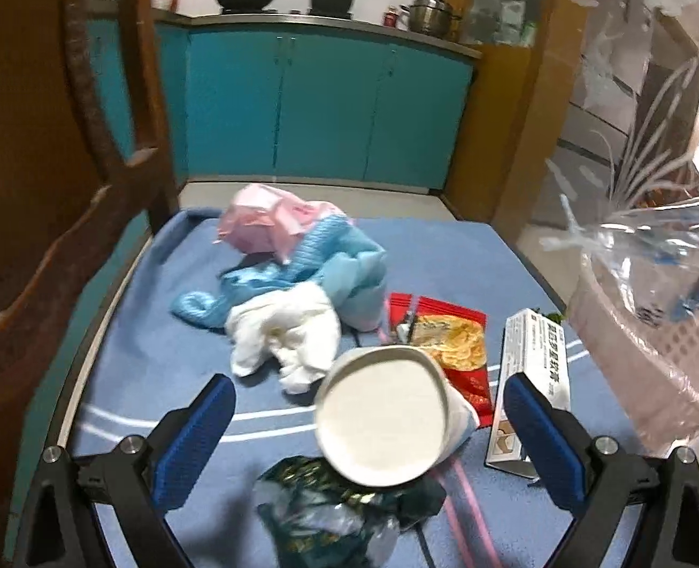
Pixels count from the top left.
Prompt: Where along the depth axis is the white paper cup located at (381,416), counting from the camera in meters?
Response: 0.110

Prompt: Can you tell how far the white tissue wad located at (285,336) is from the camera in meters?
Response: 0.184

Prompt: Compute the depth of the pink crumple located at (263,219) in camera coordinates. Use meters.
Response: 0.204

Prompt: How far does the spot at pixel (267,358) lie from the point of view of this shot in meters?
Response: 0.206

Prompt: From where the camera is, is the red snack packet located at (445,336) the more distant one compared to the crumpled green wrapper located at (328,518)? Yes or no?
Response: yes

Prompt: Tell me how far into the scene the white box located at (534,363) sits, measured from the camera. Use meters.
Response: 0.197

